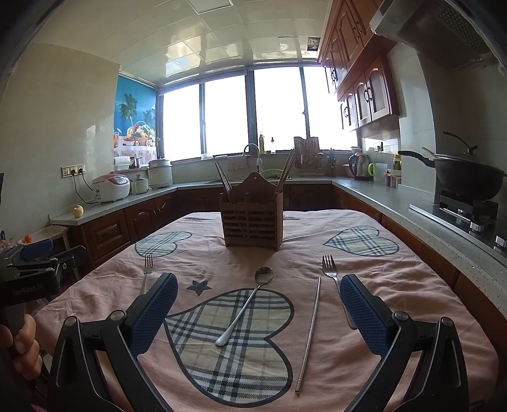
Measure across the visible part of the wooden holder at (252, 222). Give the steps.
True size ≈ 18.7 cm
Opposite edges: (250, 173), (250, 246)
Apparent size = 246 − 173 = 73 px
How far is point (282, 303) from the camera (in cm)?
27.6
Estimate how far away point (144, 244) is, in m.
0.522
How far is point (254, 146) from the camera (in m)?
2.089
